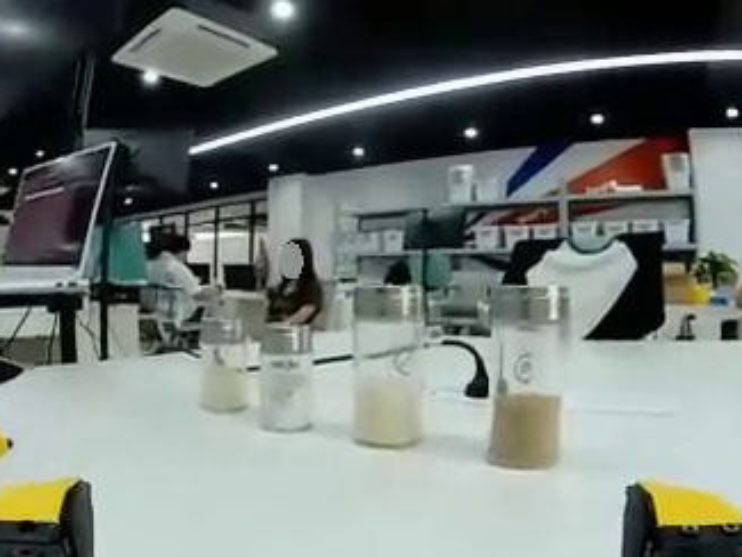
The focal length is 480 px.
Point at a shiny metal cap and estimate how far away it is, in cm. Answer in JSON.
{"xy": [375, 302], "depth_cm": 34.3}
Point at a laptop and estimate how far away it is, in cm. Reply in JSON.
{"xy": [51, 240], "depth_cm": 72.0}
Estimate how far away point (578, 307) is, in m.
1.055
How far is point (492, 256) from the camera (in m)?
5.167
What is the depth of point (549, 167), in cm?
500.3
